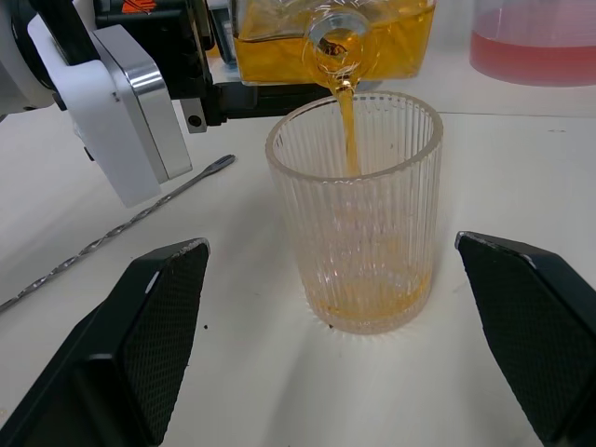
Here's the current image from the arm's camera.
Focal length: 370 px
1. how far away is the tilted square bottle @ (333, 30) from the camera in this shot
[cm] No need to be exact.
approx. 14 cm
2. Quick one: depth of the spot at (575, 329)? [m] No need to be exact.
approx. 0.06 m
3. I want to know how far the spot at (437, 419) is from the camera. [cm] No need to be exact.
approx. 14 cm
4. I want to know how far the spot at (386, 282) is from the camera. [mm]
approx. 156 mm
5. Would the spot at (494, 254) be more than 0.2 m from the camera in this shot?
no
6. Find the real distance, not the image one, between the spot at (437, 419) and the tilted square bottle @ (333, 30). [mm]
approx. 156 mm
